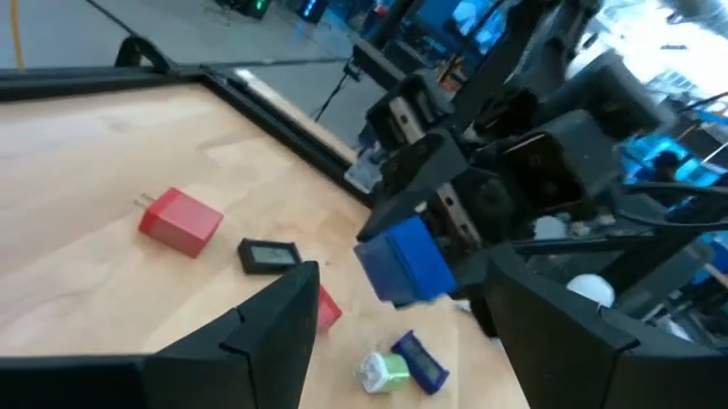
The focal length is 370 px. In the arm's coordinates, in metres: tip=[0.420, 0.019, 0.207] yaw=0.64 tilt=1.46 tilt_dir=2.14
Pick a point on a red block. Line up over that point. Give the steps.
Red block: at (180, 222)
Going straight down, the gripper lands: below the picture
Offset right in the picture ≈ -0.092 m
Offset up in the picture ≈ 0.192 m
Picture right, in the arm's axes = (cos(yaw), sin(yaw)) = (cos(0.64), sin(0.64)) = (0.802, 0.597)
Picture up, in the arm's axes = (-sin(yaw), cos(yaw)) = (-0.597, 0.802)
Move = offset right × picture right + offset up × picture up = -0.092 × (0.802, 0.597) + 0.192 × (-0.597, 0.802) = (-0.188, 0.099) m
Target = tip + move = (0.420, 0.019) + (-0.188, 0.099) = (0.232, 0.118) m
Distance to move = √((-0.188)² + 0.099²) = 0.212 m
Lined up already (within 0.02 m)? 0.212 ≥ 0.02, so no
